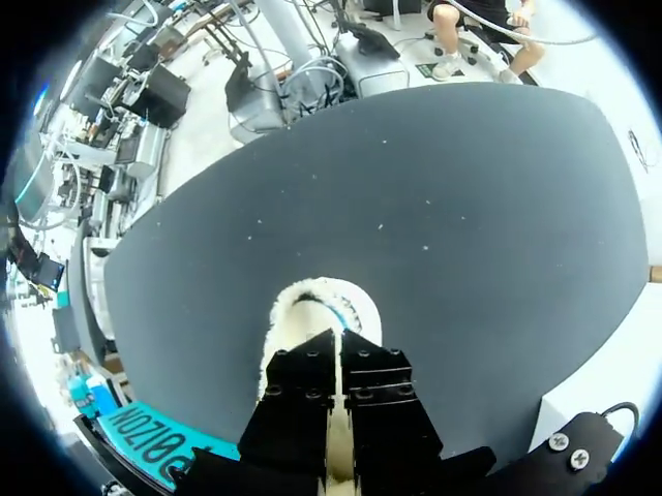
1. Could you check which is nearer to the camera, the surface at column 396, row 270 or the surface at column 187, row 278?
surface at column 396, row 270
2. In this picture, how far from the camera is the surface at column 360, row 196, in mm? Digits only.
175
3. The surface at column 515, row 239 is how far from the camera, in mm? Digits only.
144
